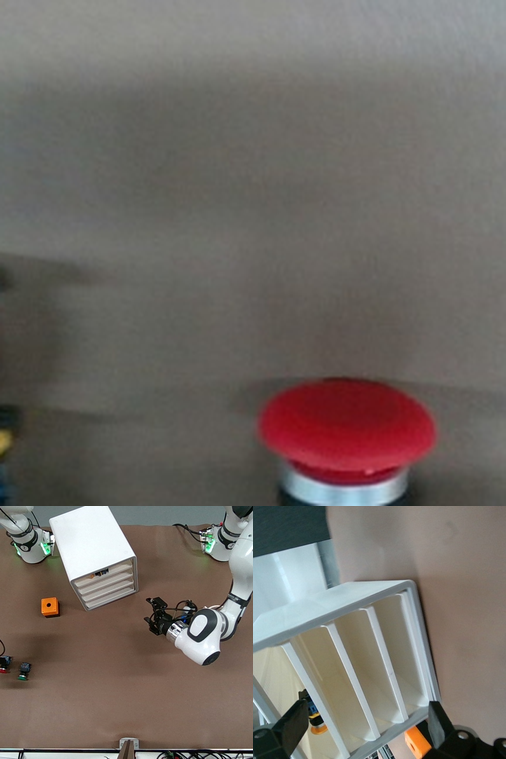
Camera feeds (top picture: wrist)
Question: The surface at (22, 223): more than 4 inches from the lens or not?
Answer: Yes

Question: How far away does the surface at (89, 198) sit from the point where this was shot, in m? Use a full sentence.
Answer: Along the camera's viewing axis, the surface at (89, 198) is 0.223 metres out.

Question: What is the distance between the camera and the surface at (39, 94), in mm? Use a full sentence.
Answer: From the lens, the surface at (39, 94) is about 220 millimetres away.

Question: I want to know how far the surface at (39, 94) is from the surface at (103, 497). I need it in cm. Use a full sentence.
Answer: The direct distance between the surface at (39, 94) and the surface at (103, 497) works out to 10.2 centimetres.

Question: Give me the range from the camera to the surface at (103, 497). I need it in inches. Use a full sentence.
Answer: Seen from the camera, the surface at (103, 497) lies at a depth of 9.3 inches.

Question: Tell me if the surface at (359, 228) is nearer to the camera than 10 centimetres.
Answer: No

